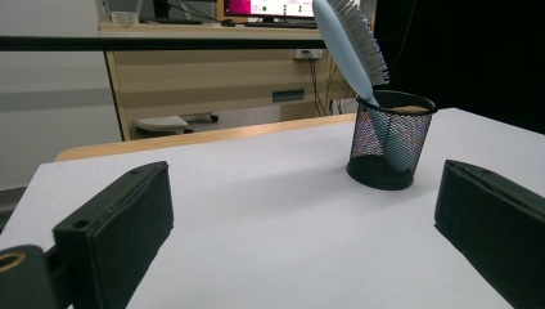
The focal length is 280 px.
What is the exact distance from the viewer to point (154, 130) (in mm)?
1885

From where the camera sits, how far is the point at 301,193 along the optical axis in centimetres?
31.6

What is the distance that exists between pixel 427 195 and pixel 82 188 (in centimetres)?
39.1

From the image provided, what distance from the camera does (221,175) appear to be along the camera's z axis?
0.34 metres

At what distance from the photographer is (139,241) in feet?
0.24

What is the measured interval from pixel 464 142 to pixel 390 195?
25.6 centimetres

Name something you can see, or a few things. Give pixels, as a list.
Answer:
- mesh cup [390, 147]

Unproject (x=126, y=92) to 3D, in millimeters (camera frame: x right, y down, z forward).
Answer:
(-674, -288, 1277)

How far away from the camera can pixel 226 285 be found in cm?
20.4

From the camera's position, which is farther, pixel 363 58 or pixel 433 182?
pixel 433 182

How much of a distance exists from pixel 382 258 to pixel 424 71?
1554 mm

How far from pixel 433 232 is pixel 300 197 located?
0.441ft

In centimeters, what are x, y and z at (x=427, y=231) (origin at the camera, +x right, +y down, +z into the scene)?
(14.9, 7.4, 26.7)

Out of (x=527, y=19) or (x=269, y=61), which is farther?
(x=269, y=61)

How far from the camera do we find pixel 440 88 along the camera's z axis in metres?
1.47

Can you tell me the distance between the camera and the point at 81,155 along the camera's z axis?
0.42 metres

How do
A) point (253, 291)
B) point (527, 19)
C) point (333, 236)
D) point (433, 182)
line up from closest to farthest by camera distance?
point (253, 291), point (333, 236), point (433, 182), point (527, 19)

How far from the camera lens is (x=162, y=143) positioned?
0.47 m
